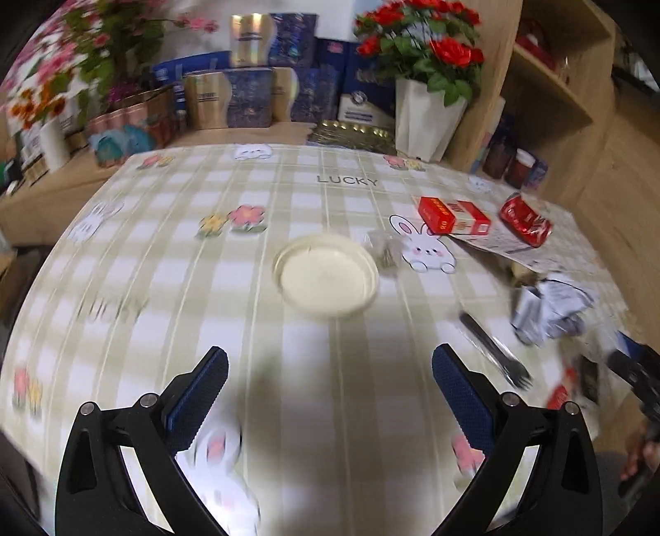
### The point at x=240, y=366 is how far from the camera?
6.6 inches.

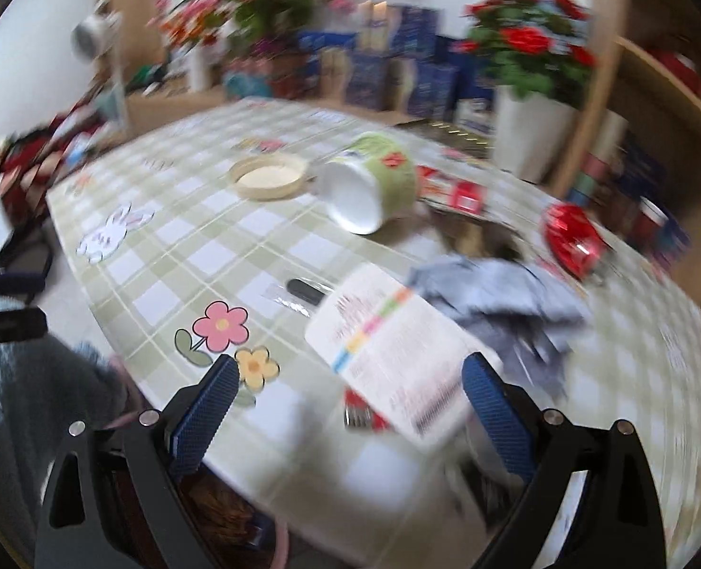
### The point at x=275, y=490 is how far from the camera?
4.7 inches.

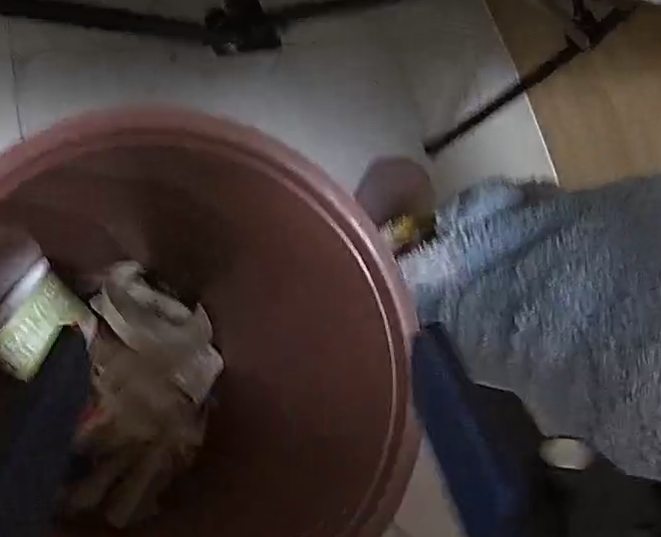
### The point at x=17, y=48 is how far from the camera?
22.7 inches.

